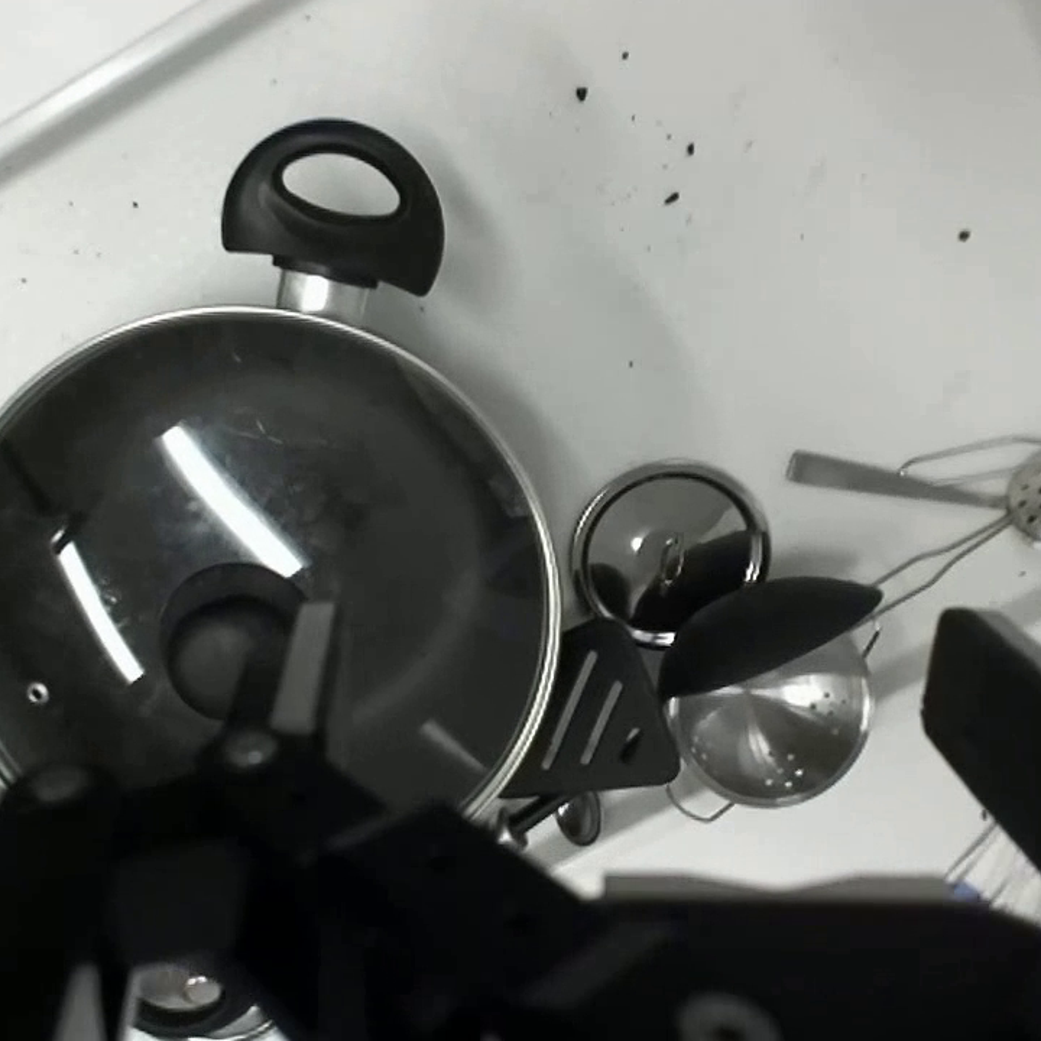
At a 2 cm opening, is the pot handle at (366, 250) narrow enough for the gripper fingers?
Nope
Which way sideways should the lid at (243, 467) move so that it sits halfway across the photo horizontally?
Right
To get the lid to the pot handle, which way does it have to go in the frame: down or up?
Up
